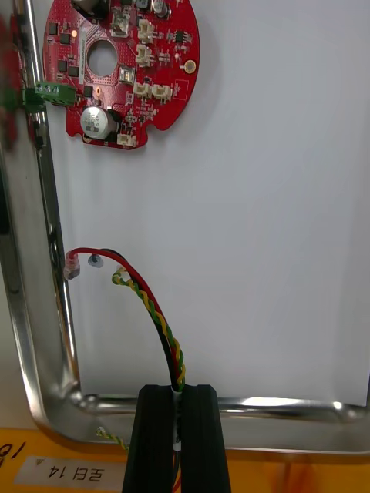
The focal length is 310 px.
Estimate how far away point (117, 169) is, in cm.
18.6
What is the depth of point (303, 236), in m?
0.190
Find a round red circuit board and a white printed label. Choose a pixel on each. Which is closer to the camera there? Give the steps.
Round red circuit board: at (171, 54), depth ≈ 15.5 cm
White printed label: at (32, 471), depth ≈ 21.8 cm
Comparison: 15.5 < 21.8
Answer: round red circuit board
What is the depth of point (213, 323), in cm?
21.1
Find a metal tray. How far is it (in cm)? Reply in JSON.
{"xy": [31, 245], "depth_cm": 18.5}
